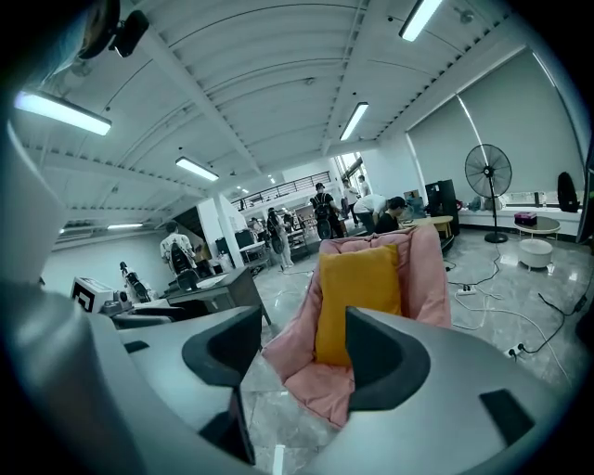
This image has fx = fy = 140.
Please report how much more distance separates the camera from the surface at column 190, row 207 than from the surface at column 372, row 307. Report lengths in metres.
3.40 meters

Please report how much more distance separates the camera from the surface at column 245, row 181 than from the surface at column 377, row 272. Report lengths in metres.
3.31 meters

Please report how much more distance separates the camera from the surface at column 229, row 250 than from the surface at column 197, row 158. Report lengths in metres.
1.74 meters

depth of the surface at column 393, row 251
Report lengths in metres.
0.58 meters

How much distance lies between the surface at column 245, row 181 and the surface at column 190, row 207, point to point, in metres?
2.10 meters

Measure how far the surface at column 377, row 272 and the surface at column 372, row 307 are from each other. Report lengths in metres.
0.15 meters

